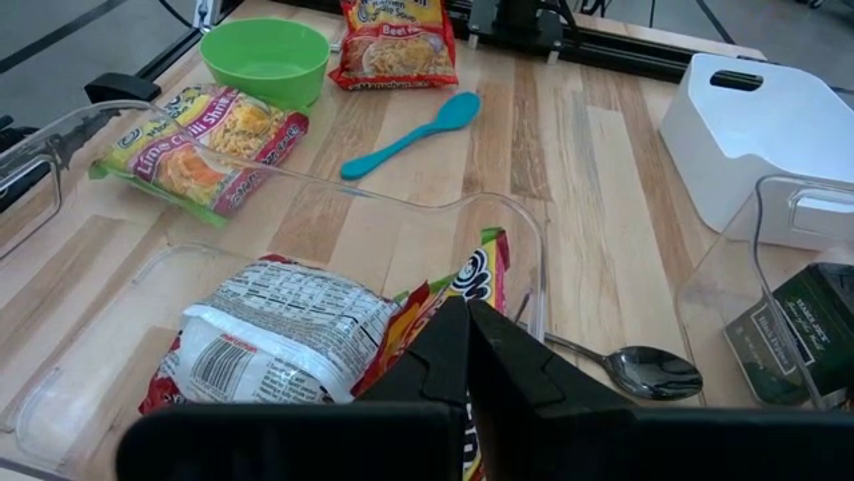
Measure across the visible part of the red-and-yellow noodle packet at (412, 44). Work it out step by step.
Actual size ≈ 11.9 cm
Edge pixels: (343, 44), (454, 44)
Apparent size = 454 - 343 = 111 px
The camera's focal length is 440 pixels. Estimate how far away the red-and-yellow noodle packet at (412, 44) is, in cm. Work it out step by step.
Depth = focal length * actual size / apparent size = 440 * 11.9 / 111 = 47.2 cm
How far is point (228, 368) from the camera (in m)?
0.196
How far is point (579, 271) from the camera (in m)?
0.344
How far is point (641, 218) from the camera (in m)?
0.396
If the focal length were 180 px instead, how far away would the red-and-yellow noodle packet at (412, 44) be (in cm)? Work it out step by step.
Depth = focal length * actual size / apparent size = 180 * 11.9 / 111 = 19.3 cm
